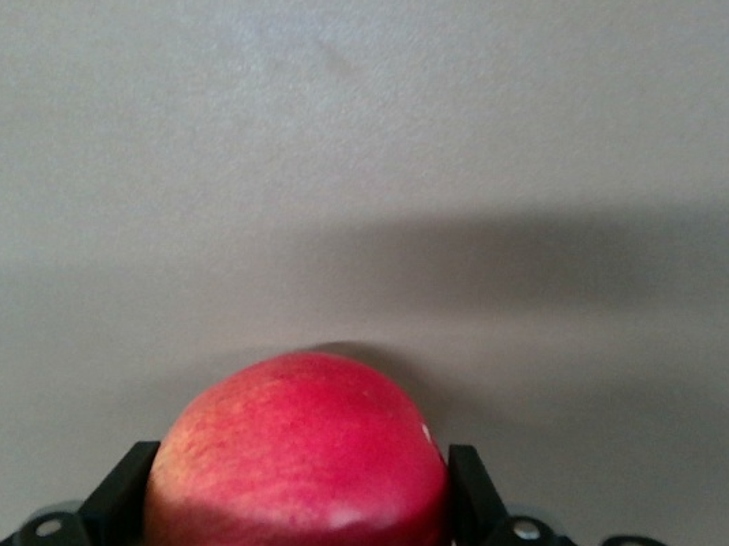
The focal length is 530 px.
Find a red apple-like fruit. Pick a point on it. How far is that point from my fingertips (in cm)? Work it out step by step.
Where the fingertips would meet: pixel (309, 460), depth ~ 16.4 cm
Red apple-like fruit: pixel (300, 477), depth ~ 11.6 cm
Forward = object depth - fingertip depth = 11.6 - 16.4 = -4.8 cm
Right of the fingertips ~ 0.1 cm
Down from the fingertips ~ -1.4 cm
Total distance = sqrt(forward**2 + right**2 + down**2) = sqrt((-4.8)**2 + 0.1**2 + (-1.4)**2) = 5.0 cm
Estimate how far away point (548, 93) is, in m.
0.145
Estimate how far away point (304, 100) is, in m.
0.154
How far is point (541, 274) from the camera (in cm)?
15.4
